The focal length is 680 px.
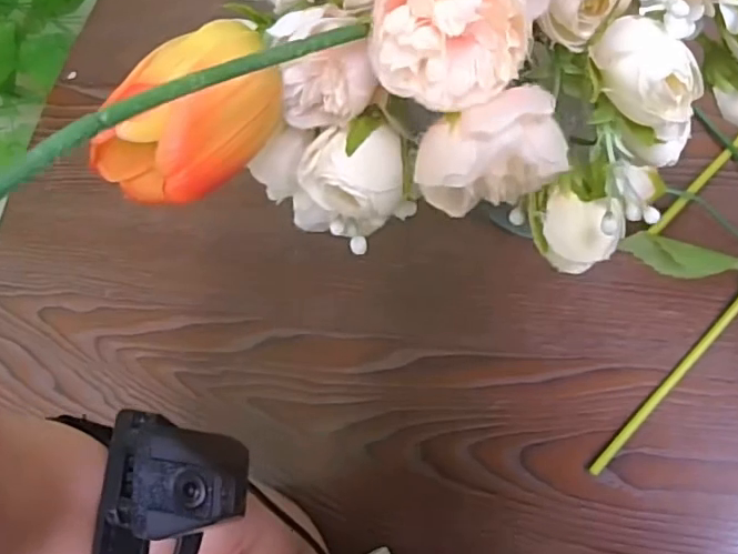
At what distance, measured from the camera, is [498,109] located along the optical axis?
0.14 metres

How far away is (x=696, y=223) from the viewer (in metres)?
0.34

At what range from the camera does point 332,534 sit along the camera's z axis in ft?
1.22

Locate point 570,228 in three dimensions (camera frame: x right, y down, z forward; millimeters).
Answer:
(51, -12, 166)

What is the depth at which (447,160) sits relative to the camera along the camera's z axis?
141mm

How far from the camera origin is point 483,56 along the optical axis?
138 millimetres

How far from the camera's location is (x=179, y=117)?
13.5cm

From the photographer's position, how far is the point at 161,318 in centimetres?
45.7

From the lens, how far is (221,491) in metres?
0.18

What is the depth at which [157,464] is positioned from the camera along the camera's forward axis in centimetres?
18.1

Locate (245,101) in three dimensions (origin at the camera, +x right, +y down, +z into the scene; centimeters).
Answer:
(-2.8, -3.8, 14.5)
